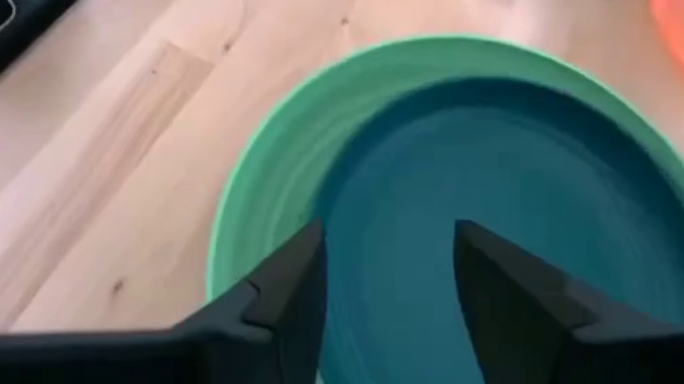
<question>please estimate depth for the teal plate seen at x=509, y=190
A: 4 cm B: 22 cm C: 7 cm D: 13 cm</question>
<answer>B</answer>
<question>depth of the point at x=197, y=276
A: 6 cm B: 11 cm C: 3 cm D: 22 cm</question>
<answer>D</answer>
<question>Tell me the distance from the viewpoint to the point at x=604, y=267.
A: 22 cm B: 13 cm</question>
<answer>A</answer>
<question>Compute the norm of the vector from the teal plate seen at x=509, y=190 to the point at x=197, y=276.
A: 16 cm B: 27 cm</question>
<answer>A</answer>
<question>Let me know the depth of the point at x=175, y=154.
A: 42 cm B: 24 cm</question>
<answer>B</answer>
